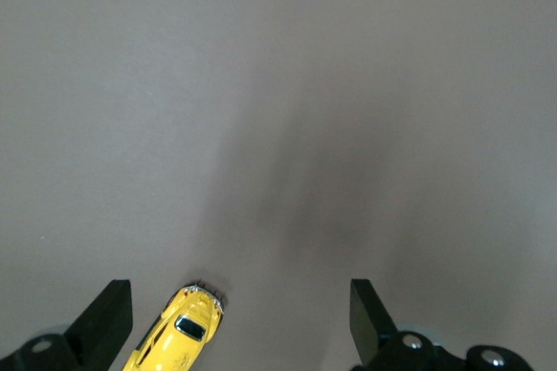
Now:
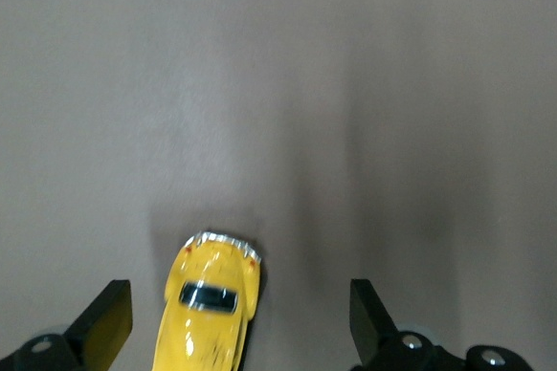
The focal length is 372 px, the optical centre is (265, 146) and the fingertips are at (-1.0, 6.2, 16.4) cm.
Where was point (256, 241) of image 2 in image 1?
[224, 294]
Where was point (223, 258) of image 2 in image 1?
[203, 305]
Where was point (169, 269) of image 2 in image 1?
[169, 299]
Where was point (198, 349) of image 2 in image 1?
[175, 355]
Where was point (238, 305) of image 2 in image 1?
[204, 337]
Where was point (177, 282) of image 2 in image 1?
[172, 310]
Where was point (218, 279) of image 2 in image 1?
[196, 317]
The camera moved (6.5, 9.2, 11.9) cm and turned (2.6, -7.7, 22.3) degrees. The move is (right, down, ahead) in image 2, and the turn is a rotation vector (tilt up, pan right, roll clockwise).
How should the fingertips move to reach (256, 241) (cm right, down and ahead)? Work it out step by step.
In image 1: (224, 294)
Lens distortion: small
Corrected for the turn = (224, 294) rotated by (-2.6, 7.7, -22.3) degrees = (337, 309)
Parallax in x = 337 − 256 = 81 px
Pixels from centre = 337 − 265 = 72 px
Depth = (focal length × move right − pixels from centre × move ahead) ÷ parallax = (372 × 6.5 − 72 × 11.9) ÷ 81 = (2418 − 856.8) ÷ 81 = 1561.2 ÷ 81 = 19.3 cm
Right of the camera = (x − centre x) × depth ÷ focal length = (256 − 265) × 19.3 ÷ 372 = -0.5 cm
Down from the camera = (y − centre y) × depth ÷ focal length = (241 − 146) × 19.3 ÷ 372 = 4.9 cm
Offset = (right, down, depth) − fingertips = (-0.5, 4.9, 19.3) − (-1.0, 6.2, 16.4) = (0.5, -1.3, 2.9) cm
Between the fingers? no
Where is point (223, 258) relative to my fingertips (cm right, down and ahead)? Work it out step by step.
In image 1: (203, 305)
Lens distortion: small
Corrected for the turn = (203, 305) rotated by (-2.6, 7.7, -22.3) degrees = (321, 327)
Parallax in x = 321 − 223 = 98 px
Pixels from centre = 321 − 265 = 56 px
Depth = (focal length × move right − pixels from centre × move ahead) ÷ parallax = (372 × 6.5 − 56 × 11.9) ÷ 98 = (2418 − 666.4) ÷ 98 = 1751.6 ÷ 98 = 17.9 cm
Right of the camera = (x − centre x) × depth ÷ focal length = (223 − 265) × 17.9 ÷ 372 = -2.0 cm
Down from the camera = (y − centre y) × depth ÷ focal length = (258 − 146) × 17.9 ÷ 372 = 5.4 cm
Offset = (right, down, depth) − fingertips = (-2.0, 5.4, 17.9) − (-1.0, 6.2, 16.4) = (-1.0, -0.8, 1.5) cm
Between the fingers? no
